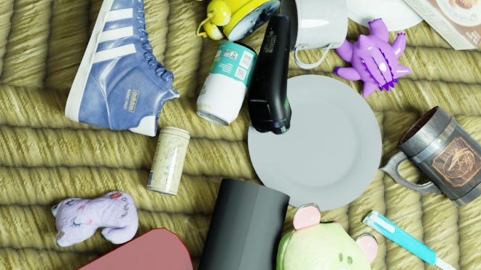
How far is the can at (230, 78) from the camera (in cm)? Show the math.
Opposite edges: (241, 44), (211, 122)
True size across the view ≈ 10.7 cm
Size in the image = √((241 - 211)² + (122 - 44)²) = 84 px
Focal length ≈ 670 px
Distance = focal length · true size / size in the image = 670 · 10.7 / 84 = 85.3 cm
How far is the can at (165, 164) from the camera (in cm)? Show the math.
Opposite edges: (176, 127), (161, 193)
True size across the view ≈ 8.3 cm
Size in the image = √((176 - 161)² + (193 - 127)²) = 68 px
Distance = focal length · true size / size in the image = 670 · 8.3 / 68 = 81.8 cm
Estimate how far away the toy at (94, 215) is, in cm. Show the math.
Opposite edges: (56, 227), (138, 215)
True size across the view ≈ 9.8 cm
Size in the image = √((138 - 56)² + (227 - 215)²) = 83 px
Distance = focal length · true size / size in the image = 670 · 9.8 / 83 = 79.1 cm
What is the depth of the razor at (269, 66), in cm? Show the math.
Opposite edges: (275, 15), (275, 134)
True size across the view ≈ 15.1 cm
Size in the image = 134 - 15 = 119 px
Distance = focal length · true size / size in the image = 670 · 15.1 / 119 = 85.0 cm
